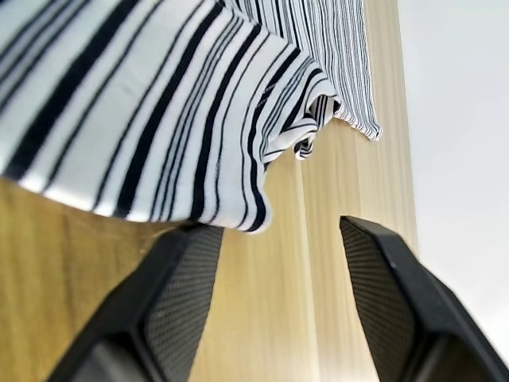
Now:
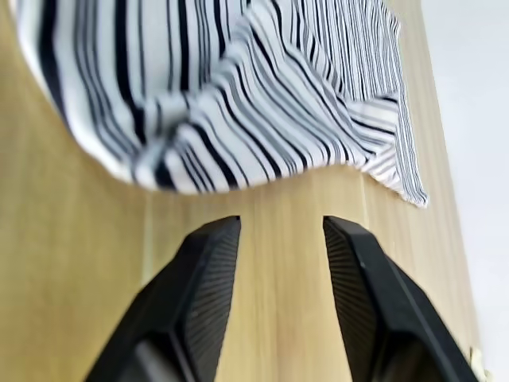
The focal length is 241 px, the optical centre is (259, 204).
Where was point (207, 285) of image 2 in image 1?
on the gripper
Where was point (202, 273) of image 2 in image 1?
on the gripper
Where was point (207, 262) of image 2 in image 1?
on the gripper
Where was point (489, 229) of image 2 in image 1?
[443, 175]
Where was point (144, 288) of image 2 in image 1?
on the gripper
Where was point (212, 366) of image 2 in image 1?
on the gripper
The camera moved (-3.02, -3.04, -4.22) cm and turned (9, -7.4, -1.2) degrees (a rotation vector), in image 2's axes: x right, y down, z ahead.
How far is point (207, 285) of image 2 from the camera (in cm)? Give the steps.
Match in image 1: it moves with the camera, so can't triangulate
Depth by eye: about 6.6 cm
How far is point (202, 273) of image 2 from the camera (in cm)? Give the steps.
Match in image 1: it moves with the camera, so can't triangulate
Depth by eye: about 6.3 cm
